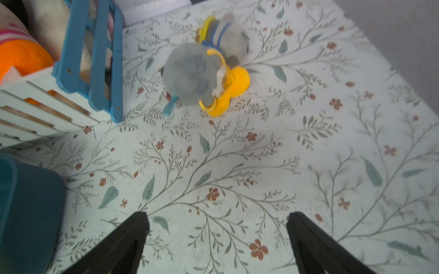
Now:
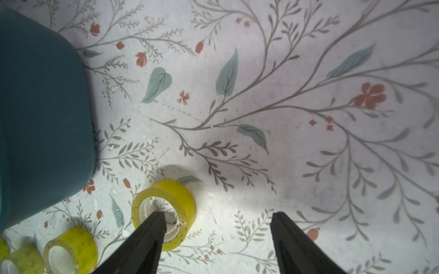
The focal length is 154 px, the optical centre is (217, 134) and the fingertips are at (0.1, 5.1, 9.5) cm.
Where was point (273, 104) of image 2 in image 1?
[171, 202]
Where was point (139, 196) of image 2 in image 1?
out of view
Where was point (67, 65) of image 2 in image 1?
[54, 191]
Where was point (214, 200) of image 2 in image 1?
out of view
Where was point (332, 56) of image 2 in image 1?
[196, 176]
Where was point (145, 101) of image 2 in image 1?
[100, 207]
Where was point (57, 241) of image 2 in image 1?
out of view
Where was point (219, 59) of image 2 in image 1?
[145, 180]
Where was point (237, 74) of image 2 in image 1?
[154, 187]
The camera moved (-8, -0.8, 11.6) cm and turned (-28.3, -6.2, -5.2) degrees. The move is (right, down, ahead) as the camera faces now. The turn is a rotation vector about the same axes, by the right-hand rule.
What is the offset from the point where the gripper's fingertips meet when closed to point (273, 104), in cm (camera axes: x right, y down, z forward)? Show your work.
Match in image 1: (171, 202)
Lens distortion: small
With the camera's turn undone = (171, 202) rotated by (28.3, 6.2, 5.2) degrees = (190, 118)
Disparity in x = 190 - 273 = -83 px
Pixels from centre = 190 - 217 = -27 px
Depth = (focal length * move right - pixels from centre * move ahead) / disparity = (154 * (-8) - (-27) * 11.6) / (-83) = (-1232 - (-313.2)) / (-83) = -918.8 / (-83) = 11.1 cm
Right of the camera = (x - centre x) * depth / focal length = (273 - 217) * 11.1 / 154 = 4.0 cm
Down from the camera = (y - centre y) * depth / focal length = (104 - 134) * 11.1 / 154 = -2.2 cm
Offset = (right, down, depth) - fingertips = (4.0, -2.2, 11.1) - (0.1, 5.1, 9.5) = (3.9, -7.3, 1.6) cm
If I closed now, would that point be between the fingertips? no
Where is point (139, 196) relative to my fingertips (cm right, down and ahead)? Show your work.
Match in image 1: out of view, so can't triangulate
Estimated depth ~ 12.5 cm
Right of the camera ~ -6.3 cm
Down from the camera ~ 4.7 cm
Offset = (right, down, depth) - fingertips = (-6.3, 4.7, 12.5) - (0.1, 5.1, 9.5) = (-6.4, -0.4, 3.0) cm
If I closed now, would that point be between the fingertips? no
